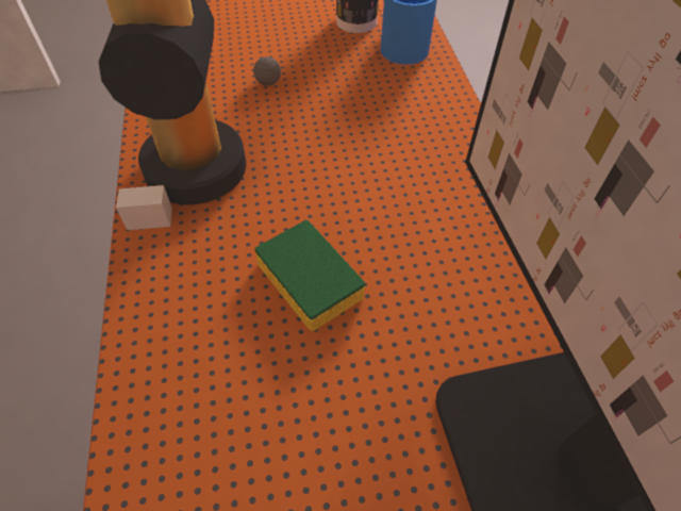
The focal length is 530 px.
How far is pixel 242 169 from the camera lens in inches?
25.60

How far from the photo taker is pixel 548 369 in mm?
503

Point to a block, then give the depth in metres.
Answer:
(144,208), 0.586 metres

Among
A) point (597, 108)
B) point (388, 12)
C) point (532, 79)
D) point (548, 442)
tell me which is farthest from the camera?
point (388, 12)

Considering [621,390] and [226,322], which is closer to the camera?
[621,390]

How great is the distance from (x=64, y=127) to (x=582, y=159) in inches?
75.27

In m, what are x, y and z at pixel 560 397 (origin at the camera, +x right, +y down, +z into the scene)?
(0.202, 0.131, 0.487)

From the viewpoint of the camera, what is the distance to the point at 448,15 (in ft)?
7.528

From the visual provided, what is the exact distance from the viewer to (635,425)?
0.335 m

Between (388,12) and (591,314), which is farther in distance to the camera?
(388,12)

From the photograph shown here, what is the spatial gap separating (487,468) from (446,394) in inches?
2.80

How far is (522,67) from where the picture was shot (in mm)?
390

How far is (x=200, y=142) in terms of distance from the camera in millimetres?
597

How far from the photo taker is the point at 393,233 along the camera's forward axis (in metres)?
0.612

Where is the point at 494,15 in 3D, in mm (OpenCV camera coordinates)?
(668, -1043, 2298)

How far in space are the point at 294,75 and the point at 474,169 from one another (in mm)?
392

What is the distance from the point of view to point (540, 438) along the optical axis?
18.30 inches

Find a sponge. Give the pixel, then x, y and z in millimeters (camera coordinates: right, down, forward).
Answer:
(310, 274), at (-31, 19, 541)

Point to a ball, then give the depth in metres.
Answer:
(267, 71), 0.743 metres

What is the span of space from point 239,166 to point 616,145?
17.30 inches
